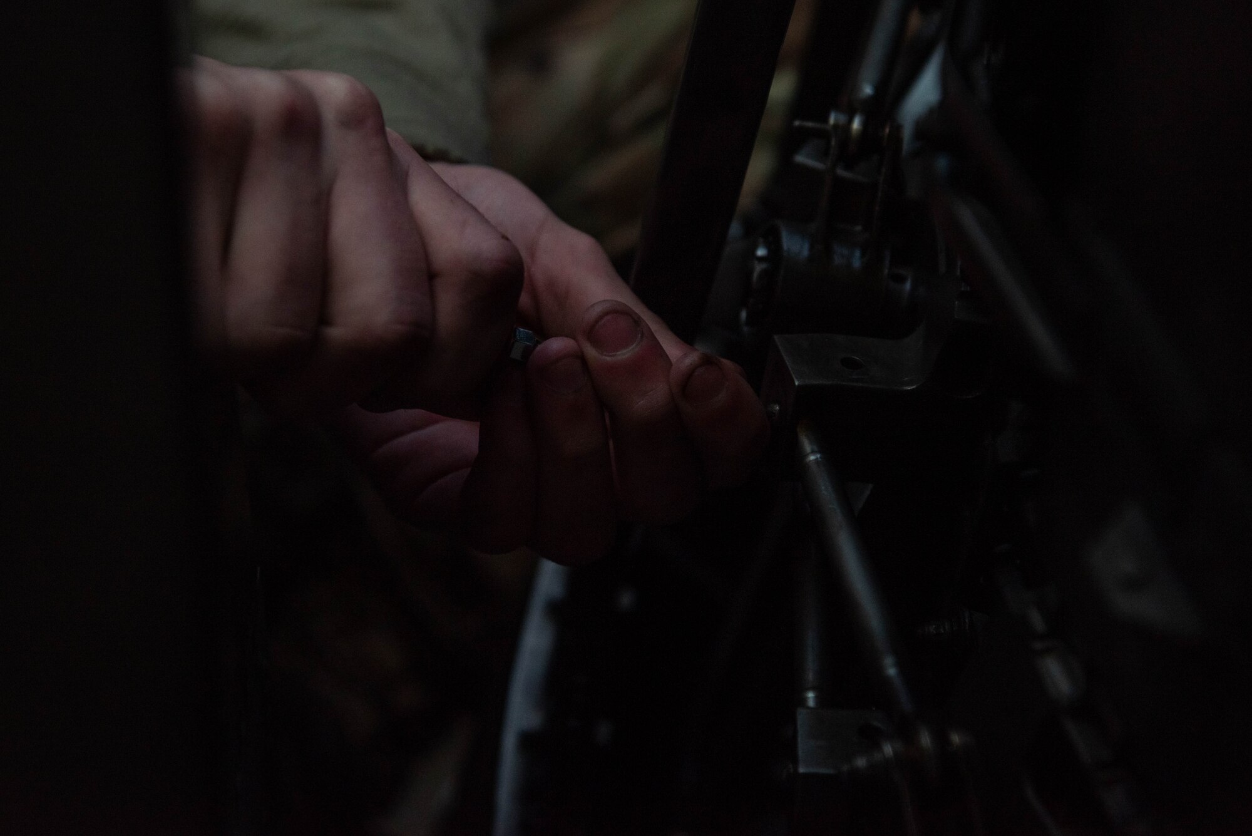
Give me the width of the metal rod located at (x=851, y=570), please. Something like 0.9cm.
What's the camera depth reading for the metal rod located at (x=851, y=570)? Roughly 46.1cm.
